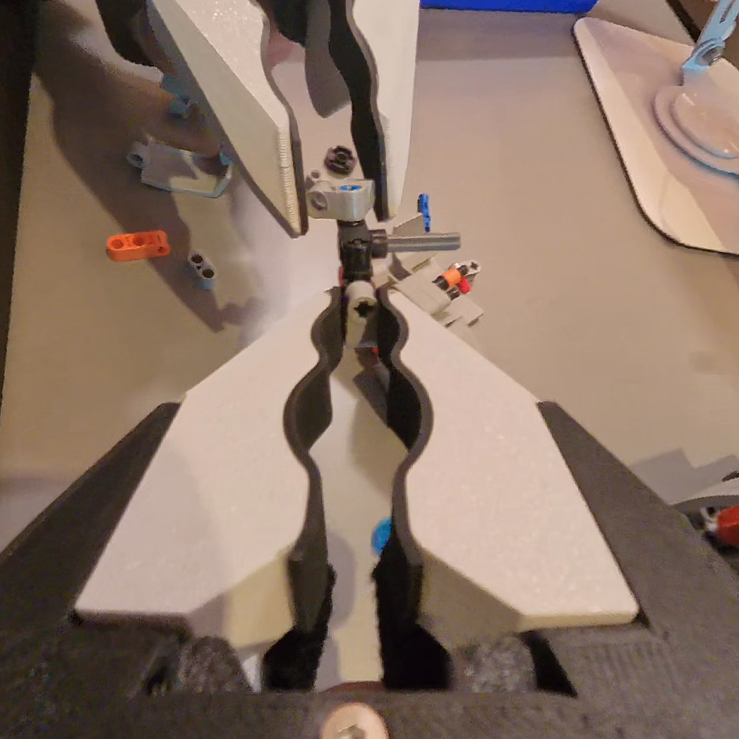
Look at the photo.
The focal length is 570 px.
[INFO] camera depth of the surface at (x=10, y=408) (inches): 7.5
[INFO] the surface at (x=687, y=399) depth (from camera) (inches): 11.5
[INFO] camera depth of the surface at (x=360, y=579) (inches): 8.0
